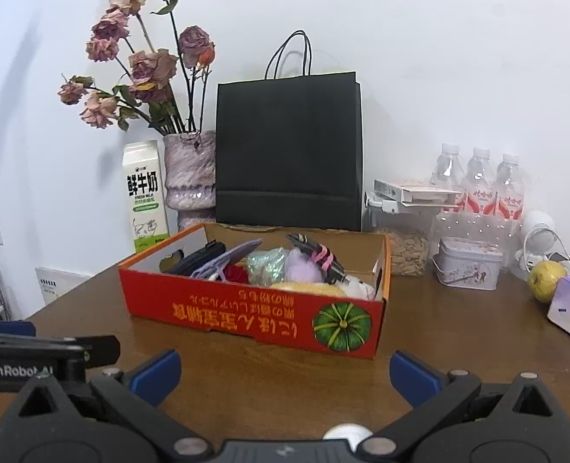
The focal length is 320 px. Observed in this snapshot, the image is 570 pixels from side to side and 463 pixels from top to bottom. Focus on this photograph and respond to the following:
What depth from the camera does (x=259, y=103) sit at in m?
0.519

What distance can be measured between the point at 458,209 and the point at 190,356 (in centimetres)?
48.5

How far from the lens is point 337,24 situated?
1.749 feet

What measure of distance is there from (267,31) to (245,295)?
547 millimetres

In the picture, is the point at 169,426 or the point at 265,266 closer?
the point at 169,426

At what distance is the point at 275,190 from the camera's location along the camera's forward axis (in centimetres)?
54.4

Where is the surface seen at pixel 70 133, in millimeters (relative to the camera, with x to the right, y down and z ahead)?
(-651, -328, 795)

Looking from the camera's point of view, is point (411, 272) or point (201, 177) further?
point (201, 177)

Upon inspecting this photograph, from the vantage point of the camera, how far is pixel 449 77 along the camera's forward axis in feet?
1.638

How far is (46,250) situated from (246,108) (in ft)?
3.226

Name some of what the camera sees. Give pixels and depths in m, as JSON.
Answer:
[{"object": "yellow-green fruit", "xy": [546, 279], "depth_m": 0.370}, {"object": "tin", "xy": [469, 266], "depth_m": 0.446}]

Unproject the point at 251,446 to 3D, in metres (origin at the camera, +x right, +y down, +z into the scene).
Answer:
(-0.006, 0.040, 0.051)

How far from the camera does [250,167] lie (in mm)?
550

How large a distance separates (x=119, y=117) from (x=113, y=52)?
0.150 meters

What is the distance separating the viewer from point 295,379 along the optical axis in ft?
0.912

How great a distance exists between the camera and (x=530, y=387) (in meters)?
0.063

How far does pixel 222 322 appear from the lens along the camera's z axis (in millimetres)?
345

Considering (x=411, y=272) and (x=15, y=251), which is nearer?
(x=411, y=272)
